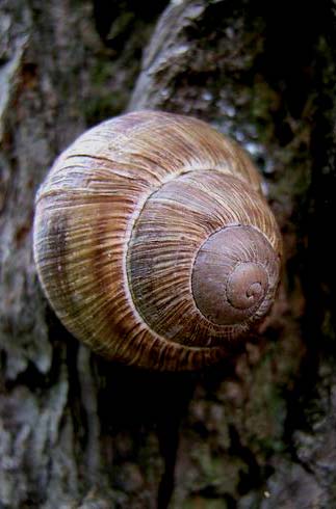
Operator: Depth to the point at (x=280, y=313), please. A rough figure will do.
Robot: 17 centimeters
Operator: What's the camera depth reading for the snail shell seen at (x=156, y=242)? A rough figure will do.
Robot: 14 centimeters
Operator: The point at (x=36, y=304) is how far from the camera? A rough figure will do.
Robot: 17 centimeters
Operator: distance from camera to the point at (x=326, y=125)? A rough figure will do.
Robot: 16 centimeters
